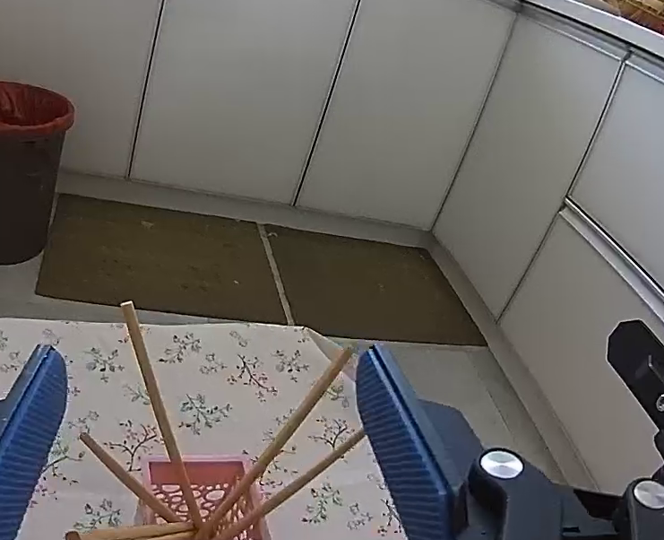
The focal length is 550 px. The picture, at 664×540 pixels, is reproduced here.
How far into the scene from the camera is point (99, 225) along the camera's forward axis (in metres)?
1.152

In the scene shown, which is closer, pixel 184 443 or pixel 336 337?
pixel 184 443

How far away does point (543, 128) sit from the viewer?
44.51 inches

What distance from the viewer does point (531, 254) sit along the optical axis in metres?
1.146

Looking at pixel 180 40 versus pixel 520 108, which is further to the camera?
pixel 520 108

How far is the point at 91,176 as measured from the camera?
1176 millimetres

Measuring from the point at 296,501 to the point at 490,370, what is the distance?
2.791 feet

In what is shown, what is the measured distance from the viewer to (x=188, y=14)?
101.2 centimetres

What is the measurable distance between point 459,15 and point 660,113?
21.48 inches

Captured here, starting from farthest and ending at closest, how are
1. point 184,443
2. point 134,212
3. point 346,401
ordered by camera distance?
1. point 134,212
2. point 346,401
3. point 184,443

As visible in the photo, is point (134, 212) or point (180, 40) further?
point (134, 212)

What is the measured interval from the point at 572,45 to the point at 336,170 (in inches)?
25.13

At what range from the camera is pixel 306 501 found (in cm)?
47.9

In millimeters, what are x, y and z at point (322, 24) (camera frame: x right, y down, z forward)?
(-6, -520, 1104)

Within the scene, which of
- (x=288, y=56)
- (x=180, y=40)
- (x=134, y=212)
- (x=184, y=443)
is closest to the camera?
(x=184, y=443)

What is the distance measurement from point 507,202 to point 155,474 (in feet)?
3.499

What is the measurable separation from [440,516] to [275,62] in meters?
1.156

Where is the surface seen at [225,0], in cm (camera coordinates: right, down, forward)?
(-20.1, -54.7, 101.6)

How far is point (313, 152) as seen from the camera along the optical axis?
1.288 metres

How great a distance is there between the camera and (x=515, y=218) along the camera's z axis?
3.955ft

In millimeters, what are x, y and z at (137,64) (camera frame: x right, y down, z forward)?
(-395, -429, 1044)

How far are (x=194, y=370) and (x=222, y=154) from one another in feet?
2.560

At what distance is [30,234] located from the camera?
0.955 m
